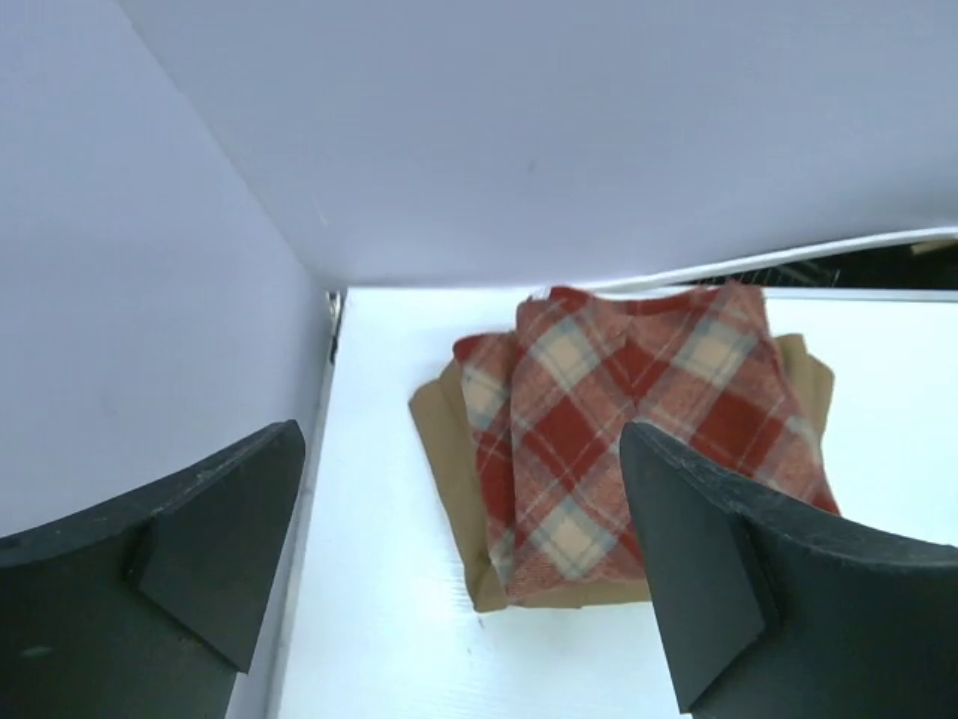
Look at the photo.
[request] tcp to the tan cloth near (437, 405) along the approach axis, how far
(in inches) Round it.
[reply] 8
[request] Is the tan cloth near (437, 405) leftwards compared to the claw? (Y/N)
[reply] Y
